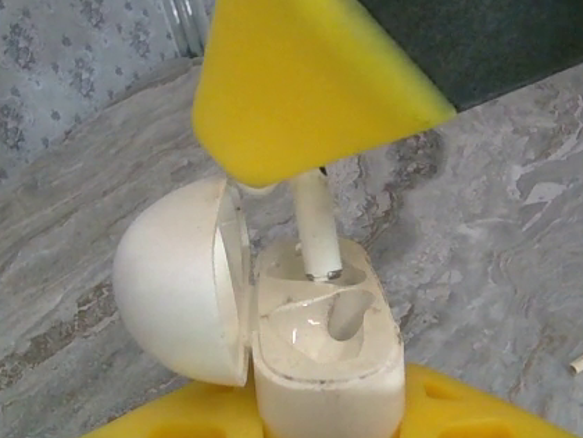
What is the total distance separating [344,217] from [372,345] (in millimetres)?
351

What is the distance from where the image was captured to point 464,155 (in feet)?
1.489

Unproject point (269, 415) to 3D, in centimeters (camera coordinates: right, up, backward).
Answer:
(-0.3, -2.4, -6.8)

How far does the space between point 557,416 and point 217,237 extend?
0.857 feet

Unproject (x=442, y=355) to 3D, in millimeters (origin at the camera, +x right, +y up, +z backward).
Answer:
(85, -77, -307)

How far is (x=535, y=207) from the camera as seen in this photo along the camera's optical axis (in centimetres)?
38.7

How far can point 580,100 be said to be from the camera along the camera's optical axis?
1.607 feet

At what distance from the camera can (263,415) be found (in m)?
0.070

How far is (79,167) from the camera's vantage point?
54.8 cm

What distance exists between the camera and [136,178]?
0.512m

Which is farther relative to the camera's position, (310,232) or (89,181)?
(89,181)

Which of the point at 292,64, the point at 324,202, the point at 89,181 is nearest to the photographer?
the point at 292,64

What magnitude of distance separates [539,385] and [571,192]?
0.567 ft

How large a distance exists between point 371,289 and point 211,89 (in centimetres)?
3.5

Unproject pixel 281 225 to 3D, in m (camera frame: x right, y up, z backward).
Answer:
(-0.008, -0.005, -0.419)

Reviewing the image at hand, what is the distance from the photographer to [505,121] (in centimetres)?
48.4

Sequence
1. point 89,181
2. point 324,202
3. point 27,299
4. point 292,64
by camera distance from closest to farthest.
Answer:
point 292,64, point 324,202, point 27,299, point 89,181

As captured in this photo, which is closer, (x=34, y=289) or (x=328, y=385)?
(x=328, y=385)

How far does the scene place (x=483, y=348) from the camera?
306mm

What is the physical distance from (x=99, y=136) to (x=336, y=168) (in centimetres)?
28.2

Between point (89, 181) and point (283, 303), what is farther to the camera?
point (89, 181)

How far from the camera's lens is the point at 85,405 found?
1.068 ft

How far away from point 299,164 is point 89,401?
30.5 centimetres
